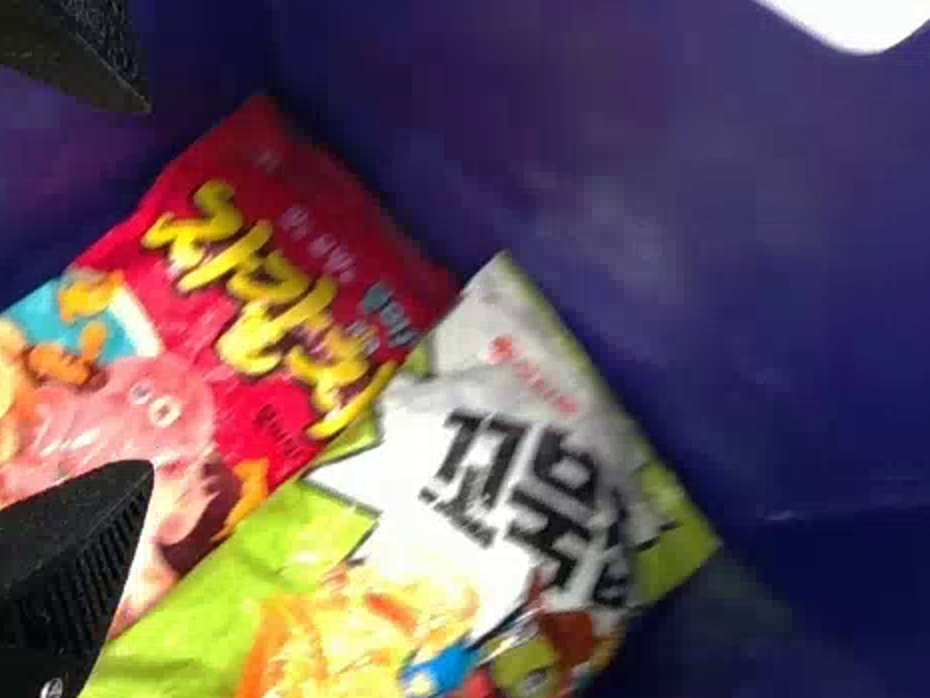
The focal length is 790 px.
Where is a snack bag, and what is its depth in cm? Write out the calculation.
Position in the image: (233, 327)
Edges: (58, 279), (258, 503)
Apparent size = √((258 − 58)² + (503 − 279)²) = 300 px
True size ≈ 12.5 cm
Distance from the camera = focal length × true size / apparent size = 790 × 12.5 / 300 = 32.9 cm
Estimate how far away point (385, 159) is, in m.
0.38
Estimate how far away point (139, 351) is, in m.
0.32
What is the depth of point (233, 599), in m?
0.29
